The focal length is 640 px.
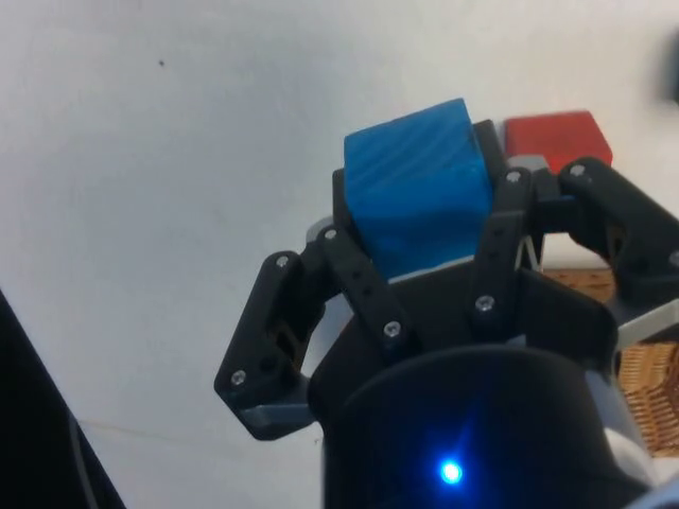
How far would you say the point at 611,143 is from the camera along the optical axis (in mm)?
403

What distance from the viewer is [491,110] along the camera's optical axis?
15.30 inches

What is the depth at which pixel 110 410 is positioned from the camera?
2.009 ft

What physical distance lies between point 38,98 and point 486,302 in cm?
34.8

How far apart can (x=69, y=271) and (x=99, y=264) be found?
0.026m

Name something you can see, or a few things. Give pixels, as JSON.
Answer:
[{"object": "cube", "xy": [416, 186]}]

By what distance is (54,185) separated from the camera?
17.09 inches

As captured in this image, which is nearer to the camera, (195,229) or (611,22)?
(611,22)

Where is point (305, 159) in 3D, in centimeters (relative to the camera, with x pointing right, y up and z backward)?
(-2.4, 6.9, -41.5)

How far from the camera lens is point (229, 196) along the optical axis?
1.434 ft

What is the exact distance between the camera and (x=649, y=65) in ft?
1.205

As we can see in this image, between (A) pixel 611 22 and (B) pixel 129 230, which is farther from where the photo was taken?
(B) pixel 129 230

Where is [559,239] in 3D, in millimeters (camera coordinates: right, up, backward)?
(154, 19, -456)

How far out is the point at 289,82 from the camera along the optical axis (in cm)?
37.9

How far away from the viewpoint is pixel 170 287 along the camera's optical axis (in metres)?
0.498

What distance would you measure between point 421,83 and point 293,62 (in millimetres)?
75

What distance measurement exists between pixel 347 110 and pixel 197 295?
199 mm

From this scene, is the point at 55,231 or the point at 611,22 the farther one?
the point at 55,231
